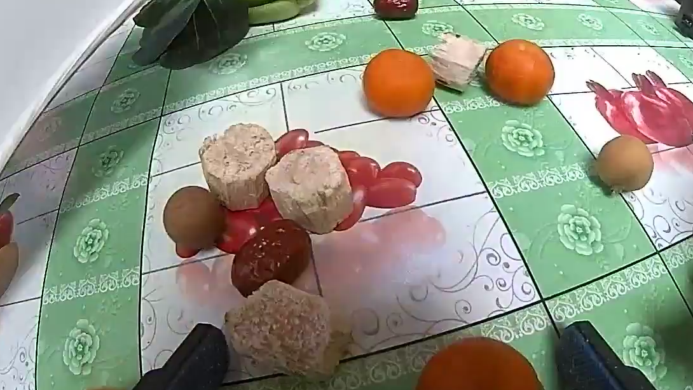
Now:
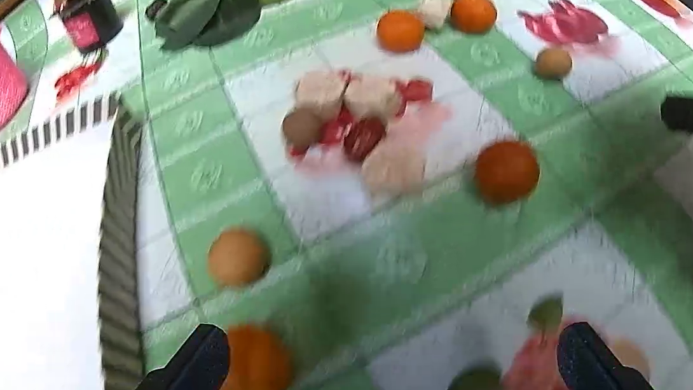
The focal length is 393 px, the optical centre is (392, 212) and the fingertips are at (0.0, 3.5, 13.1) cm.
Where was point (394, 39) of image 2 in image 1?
[388, 94]
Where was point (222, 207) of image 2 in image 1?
[90, 293]
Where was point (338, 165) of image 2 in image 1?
[226, 288]
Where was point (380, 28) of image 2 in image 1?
[369, 73]
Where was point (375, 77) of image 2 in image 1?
[332, 150]
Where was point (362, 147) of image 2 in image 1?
[256, 273]
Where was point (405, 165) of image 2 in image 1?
[297, 332]
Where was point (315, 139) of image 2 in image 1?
[207, 235]
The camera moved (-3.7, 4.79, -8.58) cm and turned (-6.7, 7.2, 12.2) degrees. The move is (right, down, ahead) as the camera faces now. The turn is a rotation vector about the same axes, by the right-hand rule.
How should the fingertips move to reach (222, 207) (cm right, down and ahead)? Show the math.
Match in image 1: (90, 293)
Lens distortion: too large to triangulate
Depth ≈ 19.4 cm
Right of the camera ≈ -9.0 cm
Down from the camera ≈ -0.3 cm
Offset = (right, down, depth) - fingertips = (-9.0, -0.3, 19.4) - (0.0, 3.5, 13.1) = (-9.0, -3.8, 6.3) cm
Between the fingers? no
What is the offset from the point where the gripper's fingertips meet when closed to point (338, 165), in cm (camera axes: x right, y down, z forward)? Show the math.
Match in image 1: (226, 288)
Lens distortion: significant, but it mostly cancels in the depth
With the camera's turn undone = (226, 288) rotated by (6.7, -7.2, -12.2) degrees = (185, 284)
Parallax in x = 185 - 338 = -153 px
Pixels from centre = 185 - 392 = -207 px
Depth = (focal length * move right - pixels from centre * move ahead) / parallax = (393 * (-3.7) - (-207) * (-8.58)) / (-153) = (-1454.1 - 1776.06) / (-153) = -3230.16 / (-153) = 21.1 cm
Right of the camera = (x - centre x) * depth / focal length = (338 - 392) * 21.1 / 393 = -2.9 cm
Down from the camera = (y - centre y) * depth / focal length = (165 - 212) * 21.1 / 393 = -2.5 cm
Offset = (right, down, depth) - fingertips = (-2.9, -2.5, 21.1) - (0.0, 3.5, 13.1) = (-2.9, -6.0, 8.0) cm
Between the fingers? no
